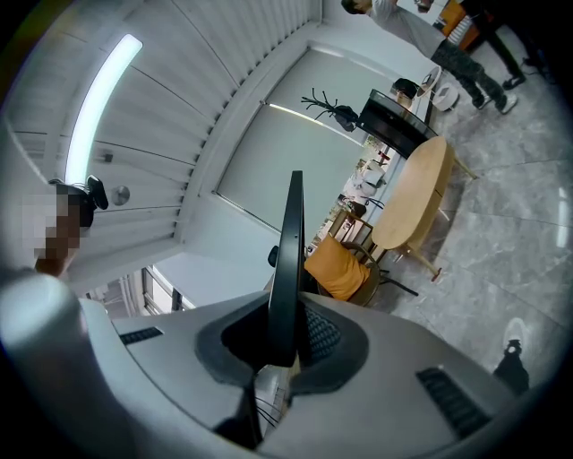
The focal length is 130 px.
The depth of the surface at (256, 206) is 2.07 metres.
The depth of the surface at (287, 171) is 1.92 metres.
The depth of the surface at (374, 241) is 0.98 metres.
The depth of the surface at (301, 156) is 1.85 metres.
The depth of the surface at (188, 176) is 1.81 metres.
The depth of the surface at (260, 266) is 1.98 metres.
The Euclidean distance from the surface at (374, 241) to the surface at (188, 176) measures 2.59 metres.
